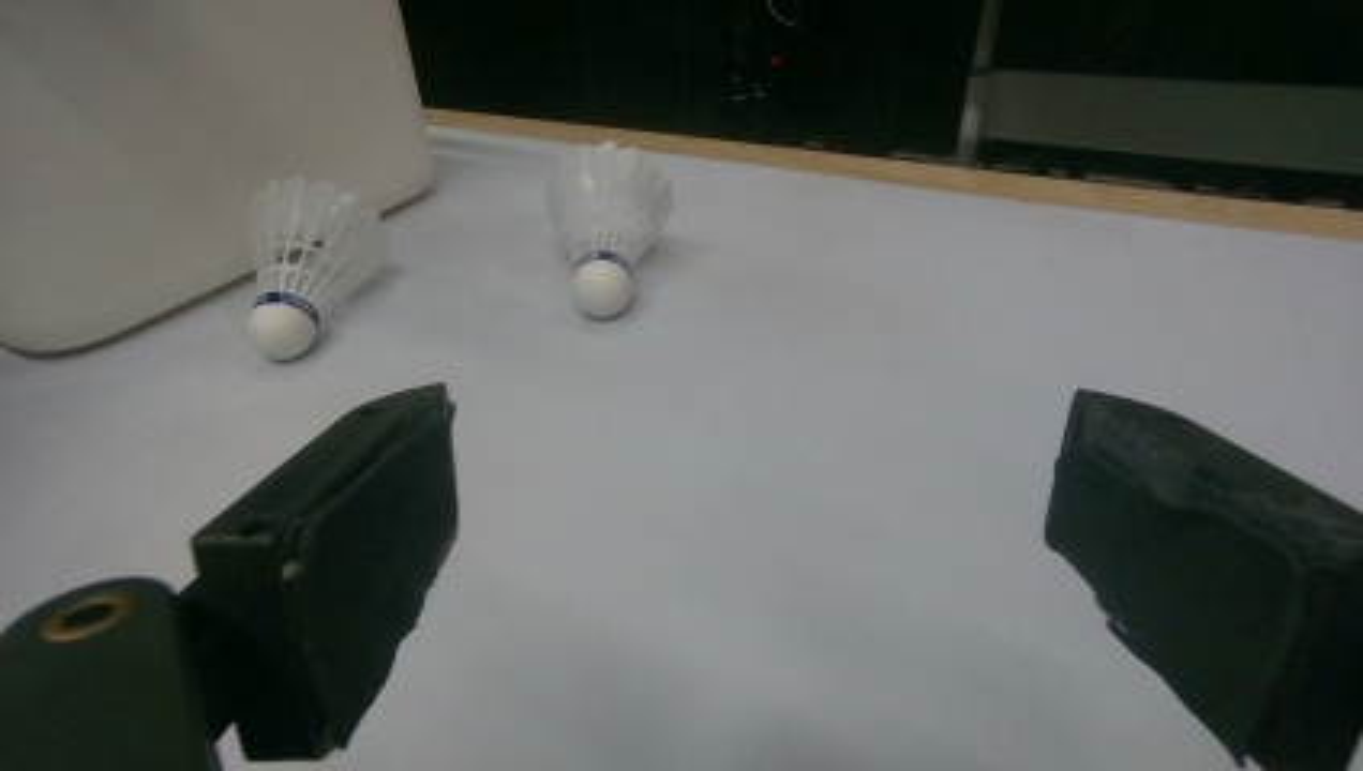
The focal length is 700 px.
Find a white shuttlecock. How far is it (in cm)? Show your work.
Position in the image: (609, 184)
Endpoints: (549, 204), (649, 249)
Size in pixels = √((649 − 549)² + (249 − 204)²) = 110 px
True size ≈ 5.3 cm
Depth = focal length × true size / size in pixels = 700 × 5.3 / 110 = 33.7 cm
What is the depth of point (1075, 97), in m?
1.54
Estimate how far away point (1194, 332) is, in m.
0.28
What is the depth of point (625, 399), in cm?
26.7
